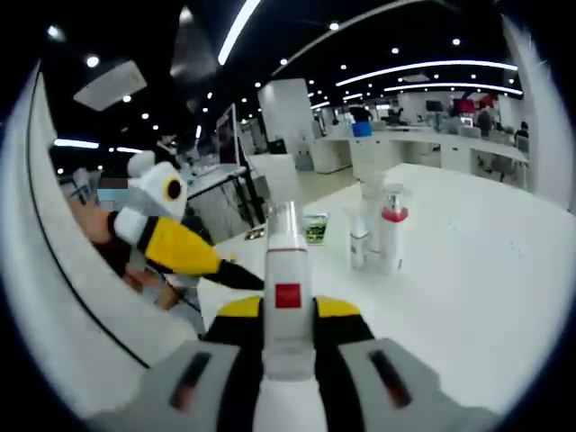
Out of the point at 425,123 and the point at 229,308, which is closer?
the point at 229,308

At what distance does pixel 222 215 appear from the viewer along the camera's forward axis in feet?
6.503

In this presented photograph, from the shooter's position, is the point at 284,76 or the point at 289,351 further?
the point at 284,76

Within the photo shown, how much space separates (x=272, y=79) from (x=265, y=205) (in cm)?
383.1

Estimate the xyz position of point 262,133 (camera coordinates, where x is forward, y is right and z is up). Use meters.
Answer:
(5.100, -0.781, 2.332)

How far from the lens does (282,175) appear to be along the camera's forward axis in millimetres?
2169

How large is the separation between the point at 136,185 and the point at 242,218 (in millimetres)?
1997

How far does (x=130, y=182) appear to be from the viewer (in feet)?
0.475

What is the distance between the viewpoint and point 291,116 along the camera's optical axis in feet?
14.032

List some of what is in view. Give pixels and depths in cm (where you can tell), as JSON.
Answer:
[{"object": "red square label", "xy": [288, 301], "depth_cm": 9.9}, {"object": "white table", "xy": [468, 297]}]

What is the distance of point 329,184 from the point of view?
3.152 metres

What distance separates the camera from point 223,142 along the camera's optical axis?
0.757 meters

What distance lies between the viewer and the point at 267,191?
2168mm

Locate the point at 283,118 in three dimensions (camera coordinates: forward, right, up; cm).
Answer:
(423.8, -13.1, 235.9)

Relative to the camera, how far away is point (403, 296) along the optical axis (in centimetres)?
25.4

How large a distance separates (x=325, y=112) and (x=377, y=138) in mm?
3312

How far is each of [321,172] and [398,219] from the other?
3.792 meters

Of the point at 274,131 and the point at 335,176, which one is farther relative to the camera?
the point at 274,131
